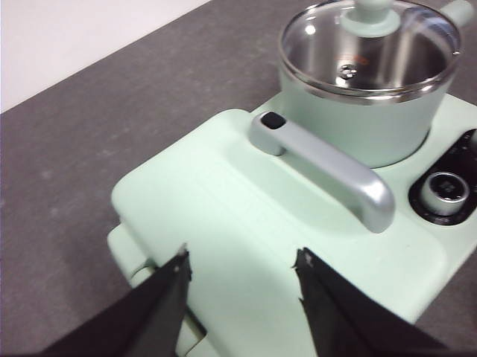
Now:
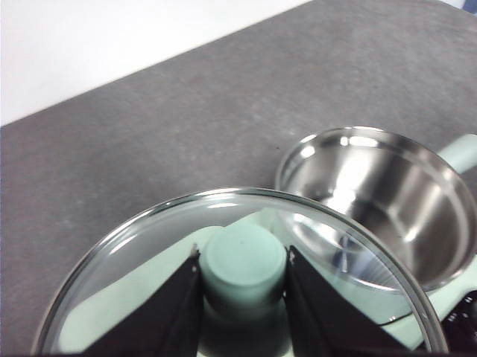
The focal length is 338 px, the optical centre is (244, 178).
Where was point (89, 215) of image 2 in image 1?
[124, 144]
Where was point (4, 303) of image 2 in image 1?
[60, 216]
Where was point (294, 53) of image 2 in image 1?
out of view
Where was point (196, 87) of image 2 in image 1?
[203, 36]
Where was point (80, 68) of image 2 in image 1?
[98, 33]
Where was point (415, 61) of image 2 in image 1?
out of view
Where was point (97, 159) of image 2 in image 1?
[123, 104]
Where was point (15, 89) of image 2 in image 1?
[45, 56]
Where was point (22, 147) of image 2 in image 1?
[58, 105]
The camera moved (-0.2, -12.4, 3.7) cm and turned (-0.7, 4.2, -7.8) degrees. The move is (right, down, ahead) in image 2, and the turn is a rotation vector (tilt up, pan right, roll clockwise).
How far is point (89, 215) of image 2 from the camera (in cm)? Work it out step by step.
In image 1: (124, 144)
Lens distortion: small
Corrected for the turn = (124, 144) rotated by (0.7, -4.2, 7.8) degrees = (101, 121)
Disparity in y = 121 - 215 = -94 px
Pixels from centre = 121 - 178 = -57 px
Depth = (focal length * move down - pixels from centre * move ahead) / disparity = (338 * (-12.4) - (-57) * 3.7) / (-94) = (-4191.2 - (-210.9)) / (-94) = -3980.3 / (-94) = 42.3 cm
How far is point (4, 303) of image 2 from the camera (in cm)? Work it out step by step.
In image 1: (60, 216)
Lens distortion: small
Corrected for the turn = (60, 216) rotated by (0.7, -4.2, 7.8) degrees = (23, 185)
Disparity in y = 185 - 303 = -118 px
Pixels from centre = 185 - 178 = 7 px
Depth = (focal length * move down - pixels from centre * move ahead) / disparity = (338 * (-12.4) - 7 * 3.7) / (-118) = (-4191.2 - 25.9) / (-118) = -4217.1 / (-118) = 35.7 cm
